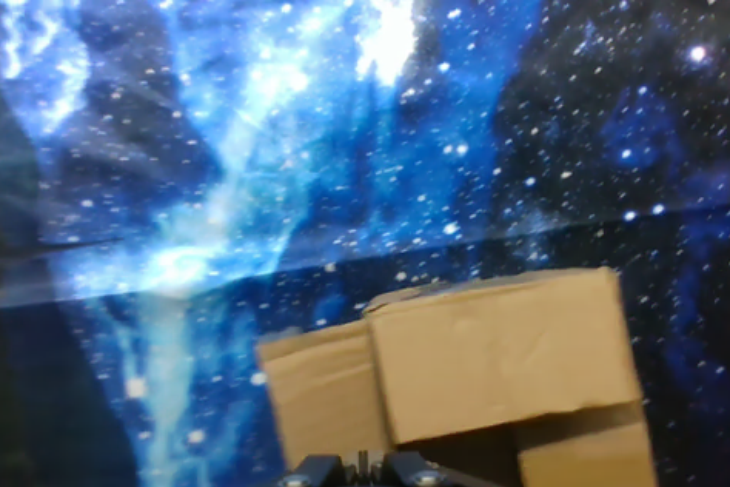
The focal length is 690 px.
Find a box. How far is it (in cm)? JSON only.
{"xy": [478, 375], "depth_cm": 29.7}
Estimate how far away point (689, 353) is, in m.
0.444
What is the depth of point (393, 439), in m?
0.302
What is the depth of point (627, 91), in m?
0.440
